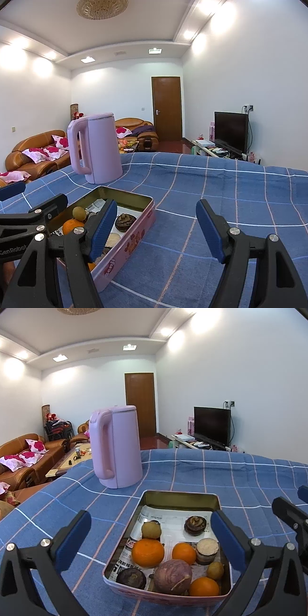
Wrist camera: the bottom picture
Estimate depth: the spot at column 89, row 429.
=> approximately 0.28 m
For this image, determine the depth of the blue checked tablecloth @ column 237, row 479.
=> approximately 0.38 m
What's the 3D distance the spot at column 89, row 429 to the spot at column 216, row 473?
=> approximately 0.36 m
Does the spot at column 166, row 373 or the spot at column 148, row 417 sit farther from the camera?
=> the spot at column 148, row 417
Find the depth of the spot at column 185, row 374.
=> approximately 2.34 m
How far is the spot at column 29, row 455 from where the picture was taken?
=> approximately 1.72 m
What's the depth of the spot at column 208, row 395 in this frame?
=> approximately 1.90 m
